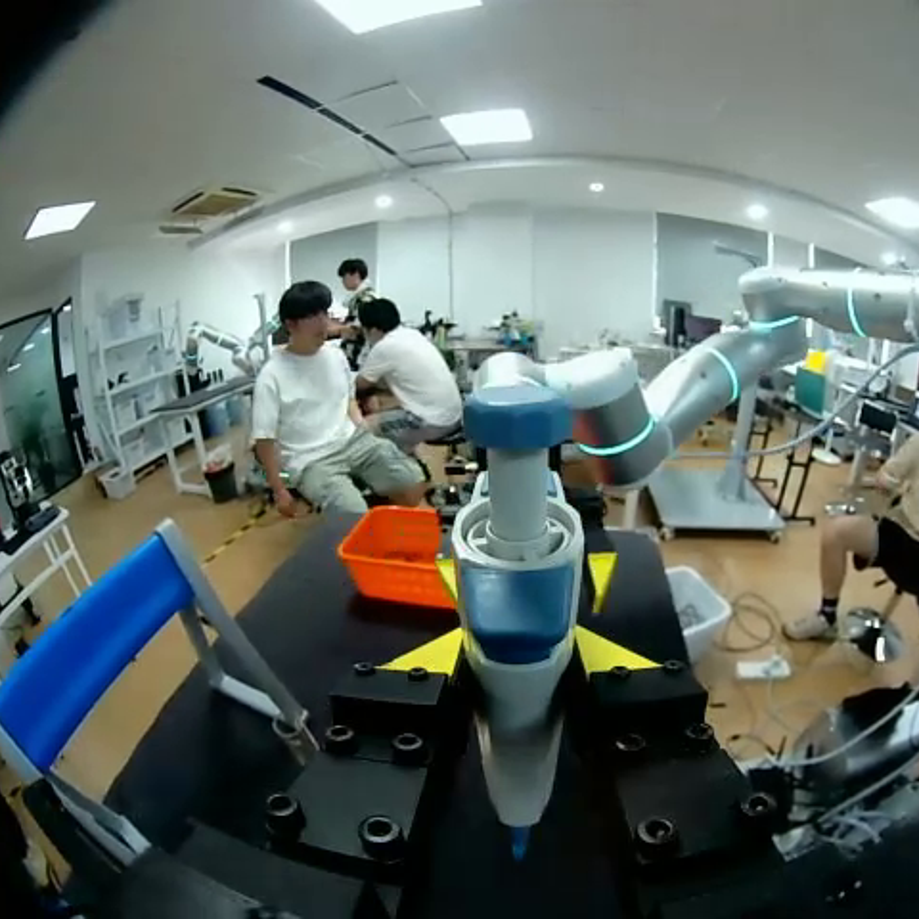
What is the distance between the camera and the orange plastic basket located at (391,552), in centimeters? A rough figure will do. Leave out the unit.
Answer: 71
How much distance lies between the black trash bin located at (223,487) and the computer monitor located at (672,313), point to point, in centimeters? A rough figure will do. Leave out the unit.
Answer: 508
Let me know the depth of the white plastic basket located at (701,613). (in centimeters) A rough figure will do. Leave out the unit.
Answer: 133
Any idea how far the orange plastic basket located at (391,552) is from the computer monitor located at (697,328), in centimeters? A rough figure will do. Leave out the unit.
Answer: 507
